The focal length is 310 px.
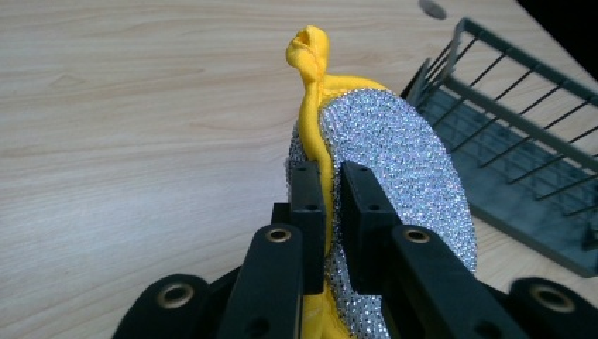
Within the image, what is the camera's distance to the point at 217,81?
0.911 feet

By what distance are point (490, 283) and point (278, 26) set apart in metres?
0.33

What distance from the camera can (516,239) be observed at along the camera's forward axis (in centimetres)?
28.8

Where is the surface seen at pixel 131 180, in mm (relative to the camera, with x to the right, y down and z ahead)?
(-116, 7, 211)

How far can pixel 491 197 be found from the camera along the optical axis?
29.2 cm

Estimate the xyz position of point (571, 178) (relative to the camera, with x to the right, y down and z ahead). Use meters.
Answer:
(0.311, 0.010, 0.346)

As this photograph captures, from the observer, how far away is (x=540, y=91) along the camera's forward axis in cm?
44.2

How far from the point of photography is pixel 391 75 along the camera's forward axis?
0.36m

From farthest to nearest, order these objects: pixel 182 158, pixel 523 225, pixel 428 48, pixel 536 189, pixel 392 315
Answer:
1. pixel 428 48
2. pixel 536 189
3. pixel 523 225
4. pixel 182 158
5. pixel 392 315

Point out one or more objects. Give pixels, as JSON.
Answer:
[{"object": "basket", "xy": [521, 133]}]

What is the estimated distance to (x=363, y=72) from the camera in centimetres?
34.5

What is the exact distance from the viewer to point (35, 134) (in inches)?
8.15

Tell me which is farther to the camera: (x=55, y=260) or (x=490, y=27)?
(x=490, y=27)

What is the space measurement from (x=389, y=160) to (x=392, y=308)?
0.187ft

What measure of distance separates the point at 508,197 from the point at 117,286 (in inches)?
13.31

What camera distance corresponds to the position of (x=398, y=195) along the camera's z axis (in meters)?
0.11

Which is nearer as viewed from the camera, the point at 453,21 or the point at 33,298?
the point at 33,298

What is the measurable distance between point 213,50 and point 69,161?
0.16 metres
